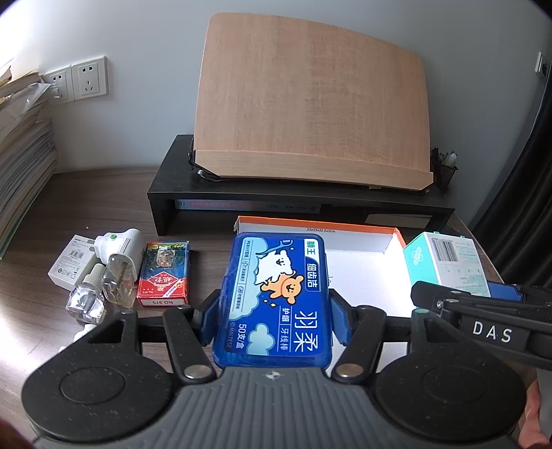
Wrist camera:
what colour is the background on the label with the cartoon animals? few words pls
Mostly blue
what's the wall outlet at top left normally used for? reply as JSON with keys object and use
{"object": "wall outlet", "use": "supplying mains power to plugged-in devices"}
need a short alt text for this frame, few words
Cluttered desk with wooden board on riser
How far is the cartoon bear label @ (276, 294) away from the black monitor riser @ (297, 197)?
0.182 meters.
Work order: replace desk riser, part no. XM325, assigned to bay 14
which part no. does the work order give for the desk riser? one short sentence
The part number is XM325.
